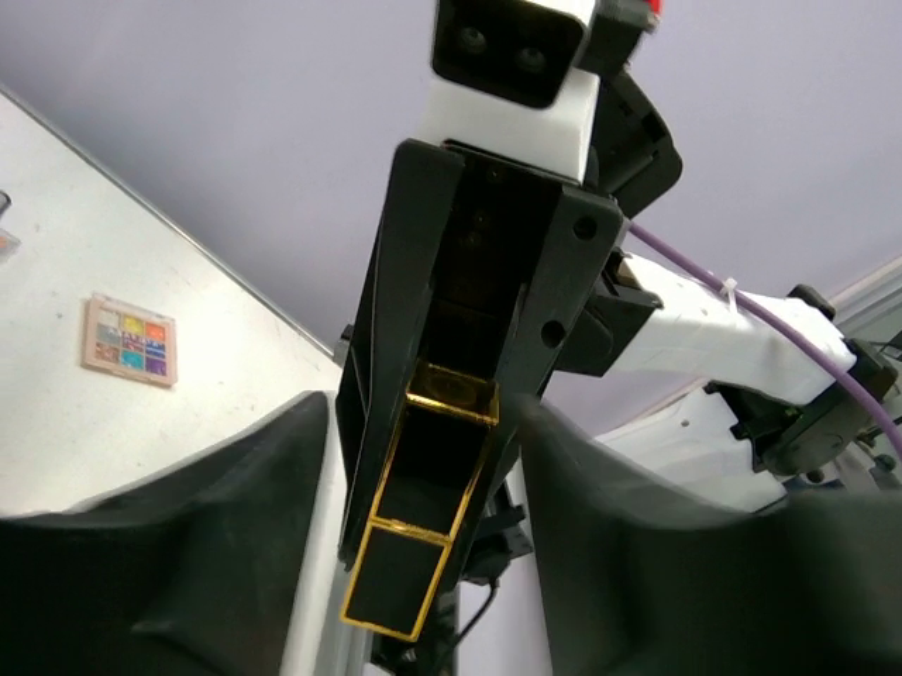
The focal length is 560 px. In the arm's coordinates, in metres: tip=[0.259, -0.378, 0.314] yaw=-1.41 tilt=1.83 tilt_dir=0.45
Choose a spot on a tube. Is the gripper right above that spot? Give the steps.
Tube: pixel (422, 492)
Spot straight below the gripper: (392, 427)
Offset right in the picture: about 0.017 m
Offset up in the picture: about -0.009 m
Picture right, in the arm's axes = (cos(yaw), sin(yaw)) = (cos(-1.41), sin(-1.41)) = (0.160, -0.987)
Picture up, in the arm's axes = (-sin(yaw), cos(yaw)) = (0.987, 0.160)
Move = offset right * picture right + offset up * picture up = 0.017 * (0.160, -0.987) + (-0.009) * (0.987, 0.160) = (-0.006, -0.018) m
New position = tip + move = (0.259, -0.378) + (-0.006, -0.018) = (0.253, -0.396) m
Distance to move = sqrt((-0.006)^2 + (-0.018)^2) = 0.019 m
Lined up (within 0.02 m)? 0.019 < 0.02, so yes
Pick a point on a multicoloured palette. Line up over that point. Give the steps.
Multicoloured palette: pixel (131, 338)
Spot straight below the gripper: (392, 427)
Offset right in the picture: about -0.085 m
Offset up in the picture: about 0.279 m
Picture right, in the arm's axes = (cos(yaw), sin(yaw)) = (cos(-1.41), sin(-1.41)) = (0.160, -0.987)
Picture up, in the arm's axes = (-sin(yaw), cos(yaw)) = (0.987, 0.160)
Move = offset right * picture right + offset up * picture up = -0.085 * (0.160, -0.987) + 0.279 * (0.987, 0.160) = (0.262, 0.129) m
New position = tip + move = (0.259, -0.378) + (0.262, 0.129) = (0.521, -0.249) m
Distance to move = sqrt(0.262^2 + 0.129^2) = 0.292 m
Lined up before moving (within 0.02 m)? 0.292 >= 0.02, so no
